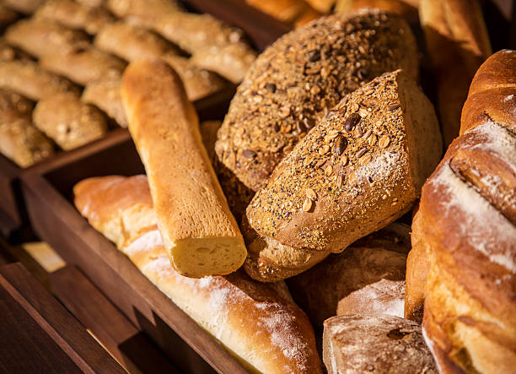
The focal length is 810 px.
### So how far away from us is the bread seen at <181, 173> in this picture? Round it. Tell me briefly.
The camera is 0.64 metres from the bread seen at <181, 173>.

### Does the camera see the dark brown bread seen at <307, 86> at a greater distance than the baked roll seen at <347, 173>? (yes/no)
yes

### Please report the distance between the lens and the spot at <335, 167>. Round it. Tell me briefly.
Estimated at 0.58 metres.

